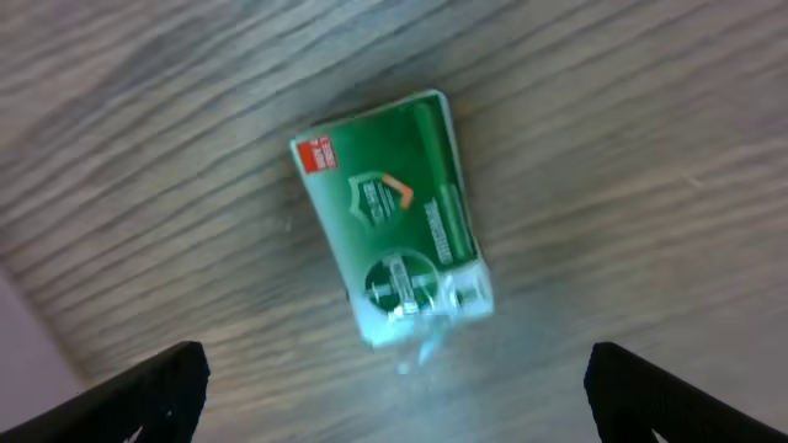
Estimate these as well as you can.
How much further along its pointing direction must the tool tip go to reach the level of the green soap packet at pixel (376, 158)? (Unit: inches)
2.5

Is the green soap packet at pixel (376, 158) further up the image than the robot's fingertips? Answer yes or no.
Yes

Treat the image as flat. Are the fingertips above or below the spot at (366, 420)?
Above

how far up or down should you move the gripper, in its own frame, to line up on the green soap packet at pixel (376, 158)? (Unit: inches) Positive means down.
-1.3

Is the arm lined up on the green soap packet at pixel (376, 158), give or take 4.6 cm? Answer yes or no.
Yes

